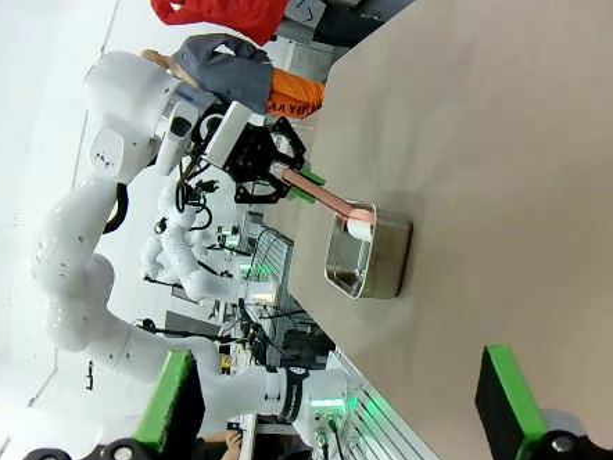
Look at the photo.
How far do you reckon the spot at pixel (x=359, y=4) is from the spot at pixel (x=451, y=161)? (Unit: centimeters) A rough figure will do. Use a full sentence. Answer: The vector from the spot at pixel (x=359, y=4) to the spot at pixel (x=451, y=161) has a length of 409 cm.
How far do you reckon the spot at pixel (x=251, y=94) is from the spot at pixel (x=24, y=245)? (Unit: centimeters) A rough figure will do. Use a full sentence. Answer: The vector from the spot at pixel (x=251, y=94) to the spot at pixel (x=24, y=245) has a length of 258 cm.
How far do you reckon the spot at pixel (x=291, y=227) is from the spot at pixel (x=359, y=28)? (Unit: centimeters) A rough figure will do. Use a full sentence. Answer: The vector from the spot at pixel (x=291, y=227) to the spot at pixel (x=359, y=28) has a length of 181 cm.
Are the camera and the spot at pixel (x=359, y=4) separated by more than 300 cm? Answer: yes
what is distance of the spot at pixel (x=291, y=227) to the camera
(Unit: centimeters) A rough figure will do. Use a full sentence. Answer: The range from the camera to the spot at pixel (x=291, y=227) is 227 cm.
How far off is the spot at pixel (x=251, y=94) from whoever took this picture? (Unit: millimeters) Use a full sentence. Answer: From the lens, the spot at pixel (x=251, y=94) is about 3179 mm away.
